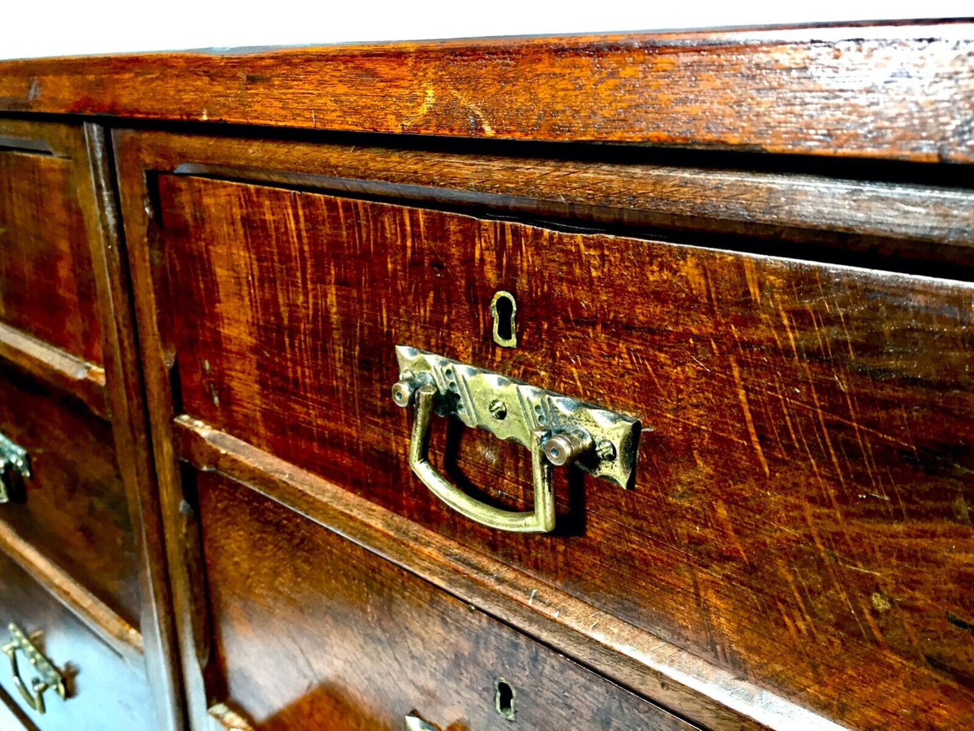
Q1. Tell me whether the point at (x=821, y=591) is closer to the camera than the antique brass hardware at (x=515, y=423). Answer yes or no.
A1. Yes.

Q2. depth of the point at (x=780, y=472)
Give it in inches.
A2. Close to 13.1 in.

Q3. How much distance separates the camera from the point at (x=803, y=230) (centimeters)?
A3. Roughly 30.7 cm from the viewpoint.

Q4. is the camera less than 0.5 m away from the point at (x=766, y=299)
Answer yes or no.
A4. Yes.

